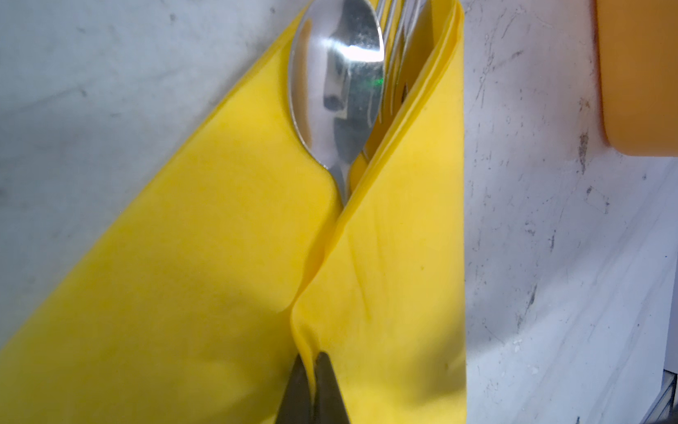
### Okay, how far behind the utensils at column 362, row 55 does the spot at pixel column 635, row 137 sit? (in inches)
5.2

### How distant is the utensils at column 362, row 55 from the spot at pixel column 635, row 137? (in inches)
9.4

### How far from the camera would you say the fork at column 398, row 34 is? (in inches)
3.9

### From this vantage point, how far off is the spot at pixel column 604, row 326? (in inches)
10.9

### I need to know: is the spoon at column 337, row 77 over 6 inches from the camera? Write 1 for yes and 0 for no.
0

### Looking at this photo, what's the depth of the spot at pixel column 599, row 99? (in inches)
8.7

### Given the spot at pixel column 279, row 282 and the spot at pixel column 409, row 253, return the one closer to the camera.
spot at pixel column 279, row 282

### Given the spot at pixel column 81, row 30 and the spot at pixel column 254, row 347, return the one closer to the camera.
spot at pixel column 81, row 30

